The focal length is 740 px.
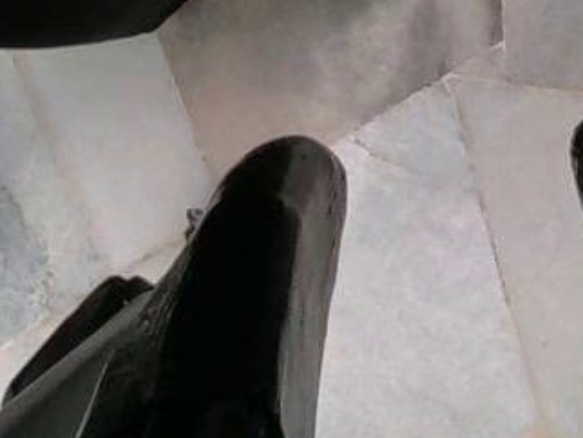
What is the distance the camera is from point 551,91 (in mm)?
645

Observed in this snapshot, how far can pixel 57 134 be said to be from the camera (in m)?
0.647

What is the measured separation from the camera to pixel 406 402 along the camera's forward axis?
0.682 metres

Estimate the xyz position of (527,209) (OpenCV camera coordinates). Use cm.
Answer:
(21.5, -0.8, 65.8)

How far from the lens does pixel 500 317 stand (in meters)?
0.671

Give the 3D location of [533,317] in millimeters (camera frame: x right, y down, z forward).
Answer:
(223, 91, 671)

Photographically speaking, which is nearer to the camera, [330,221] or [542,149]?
[330,221]

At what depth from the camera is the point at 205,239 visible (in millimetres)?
77

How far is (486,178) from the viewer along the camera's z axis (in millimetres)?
654

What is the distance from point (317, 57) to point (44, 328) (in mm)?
335

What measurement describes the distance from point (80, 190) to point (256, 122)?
16.2 cm

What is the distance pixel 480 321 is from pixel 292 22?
319 millimetres

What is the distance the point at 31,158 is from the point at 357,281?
0.303 meters

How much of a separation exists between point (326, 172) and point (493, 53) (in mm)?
584

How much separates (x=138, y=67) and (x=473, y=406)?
0.428 m

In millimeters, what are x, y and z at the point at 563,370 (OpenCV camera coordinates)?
(253, 140, 678)

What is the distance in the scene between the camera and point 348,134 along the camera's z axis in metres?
0.650

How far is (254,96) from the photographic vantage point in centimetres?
64.6

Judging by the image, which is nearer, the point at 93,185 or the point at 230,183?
the point at 230,183

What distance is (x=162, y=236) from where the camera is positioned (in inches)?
25.86

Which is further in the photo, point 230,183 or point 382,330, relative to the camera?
point 382,330
